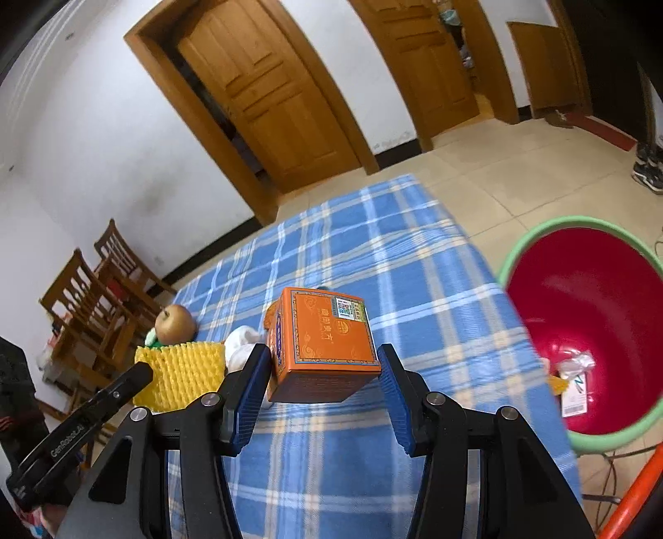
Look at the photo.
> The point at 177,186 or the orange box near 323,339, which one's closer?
The orange box near 323,339, by the look of it.
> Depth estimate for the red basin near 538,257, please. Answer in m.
Somewhere near 0.214 metres.
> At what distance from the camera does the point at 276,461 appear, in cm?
17.3 centimetres.
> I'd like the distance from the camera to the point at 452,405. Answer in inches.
It's roughly 2.8 inches from the lens.
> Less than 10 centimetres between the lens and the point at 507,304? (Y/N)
N
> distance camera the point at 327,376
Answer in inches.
I'd estimate 3.9 inches.
